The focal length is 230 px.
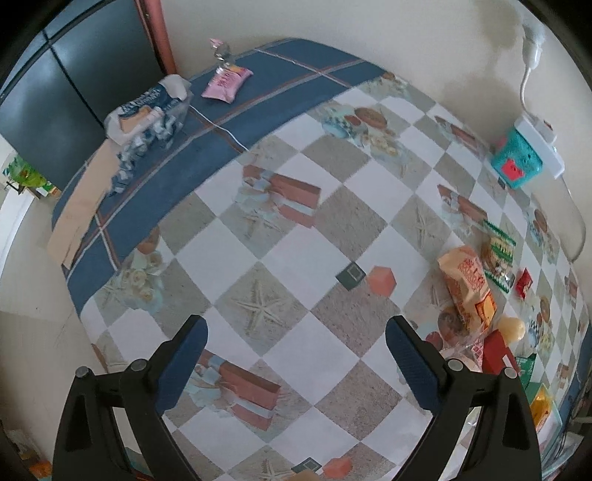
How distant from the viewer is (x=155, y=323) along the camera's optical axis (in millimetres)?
192

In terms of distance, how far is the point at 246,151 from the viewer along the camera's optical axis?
25.4 cm

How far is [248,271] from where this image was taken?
211 mm

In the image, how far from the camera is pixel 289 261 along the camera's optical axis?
0.214 metres

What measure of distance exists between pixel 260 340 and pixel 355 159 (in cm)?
22.6

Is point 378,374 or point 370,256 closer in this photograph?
point 378,374

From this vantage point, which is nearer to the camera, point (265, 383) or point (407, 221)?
point (265, 383)

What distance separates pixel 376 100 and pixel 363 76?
0.087m

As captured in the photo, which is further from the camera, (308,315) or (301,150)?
(301,150)

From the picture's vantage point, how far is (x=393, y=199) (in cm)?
23.6

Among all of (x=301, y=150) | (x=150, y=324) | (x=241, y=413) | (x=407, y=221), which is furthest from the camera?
(x=301, y=150)

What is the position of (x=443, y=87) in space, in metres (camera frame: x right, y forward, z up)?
(0.286, 0.278, 0.323)

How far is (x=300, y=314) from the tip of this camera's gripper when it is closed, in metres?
0.072

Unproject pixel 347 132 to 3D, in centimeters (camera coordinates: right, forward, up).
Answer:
(7.0, 26.6, 16.2)

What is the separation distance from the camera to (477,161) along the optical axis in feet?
0.871

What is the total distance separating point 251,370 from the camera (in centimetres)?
18.3

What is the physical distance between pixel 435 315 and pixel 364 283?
8.8 centimetres

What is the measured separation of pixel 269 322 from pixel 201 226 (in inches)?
4.71

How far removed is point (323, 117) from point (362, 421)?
36.9cm

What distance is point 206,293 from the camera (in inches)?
8.01

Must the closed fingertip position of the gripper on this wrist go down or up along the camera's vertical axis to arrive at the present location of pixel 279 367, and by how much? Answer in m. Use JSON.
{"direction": "down", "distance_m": 0.066}

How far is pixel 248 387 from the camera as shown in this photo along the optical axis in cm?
17.8

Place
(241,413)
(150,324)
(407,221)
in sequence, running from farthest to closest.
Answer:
(407,221), (150,324), (241,413)

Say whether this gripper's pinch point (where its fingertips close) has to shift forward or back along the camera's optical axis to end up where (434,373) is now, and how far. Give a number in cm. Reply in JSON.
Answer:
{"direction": "back", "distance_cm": 6.9}

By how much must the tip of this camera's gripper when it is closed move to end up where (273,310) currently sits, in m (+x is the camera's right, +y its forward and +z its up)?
(-0.019, 0.070, -0.016)

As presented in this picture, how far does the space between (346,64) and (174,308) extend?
0.512 metres

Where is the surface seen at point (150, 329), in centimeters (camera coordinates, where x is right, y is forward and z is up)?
(-14.9, 19.0, -7.7)
